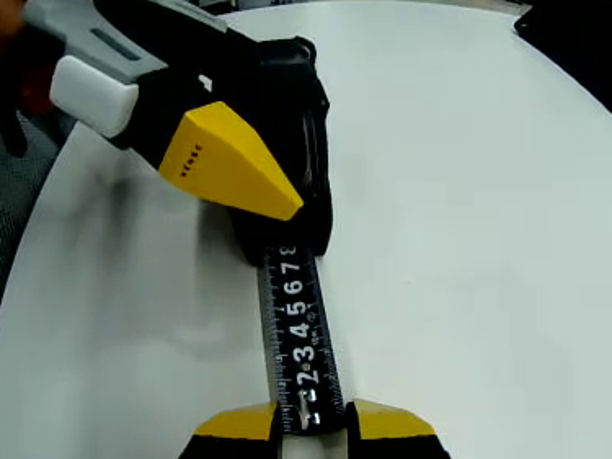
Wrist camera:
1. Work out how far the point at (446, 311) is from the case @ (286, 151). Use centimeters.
9.9 cm
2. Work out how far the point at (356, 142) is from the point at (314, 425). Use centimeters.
17.1 cm
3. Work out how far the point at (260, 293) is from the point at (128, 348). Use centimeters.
7.0 cm
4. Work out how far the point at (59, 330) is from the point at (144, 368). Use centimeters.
6.1 cm
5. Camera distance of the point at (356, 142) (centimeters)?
22.0 cm
